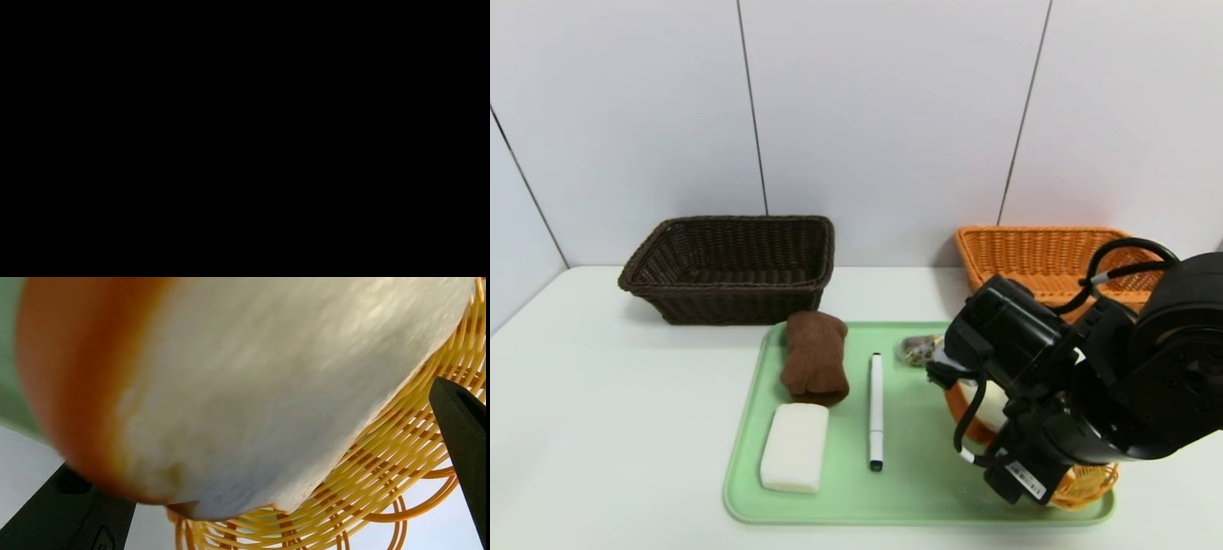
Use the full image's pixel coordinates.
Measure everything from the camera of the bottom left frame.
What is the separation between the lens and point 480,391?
0.149m

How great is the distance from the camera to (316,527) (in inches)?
6.13

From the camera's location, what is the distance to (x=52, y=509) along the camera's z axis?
0.071 metres

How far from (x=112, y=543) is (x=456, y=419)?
9.6 centimetres

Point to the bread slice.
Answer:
(263, 347)

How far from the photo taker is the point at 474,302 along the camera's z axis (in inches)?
5.62

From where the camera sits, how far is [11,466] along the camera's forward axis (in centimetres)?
14.0

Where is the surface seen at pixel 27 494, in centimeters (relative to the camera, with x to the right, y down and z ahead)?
(-8.7, 3.3, 14.7)

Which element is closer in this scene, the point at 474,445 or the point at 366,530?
the point at 474,445

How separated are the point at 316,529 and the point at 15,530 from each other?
0.393 feet

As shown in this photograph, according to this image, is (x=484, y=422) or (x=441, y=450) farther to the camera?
(x=441, y=450)

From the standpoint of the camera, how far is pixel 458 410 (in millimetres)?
93

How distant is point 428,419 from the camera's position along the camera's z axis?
6.08 inches

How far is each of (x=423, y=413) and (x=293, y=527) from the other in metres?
0.079

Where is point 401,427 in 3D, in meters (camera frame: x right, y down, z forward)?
(0.074, 0.006, 0.157)

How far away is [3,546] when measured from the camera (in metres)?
0.065

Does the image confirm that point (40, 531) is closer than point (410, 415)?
Yes

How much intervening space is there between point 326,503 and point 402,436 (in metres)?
0.047
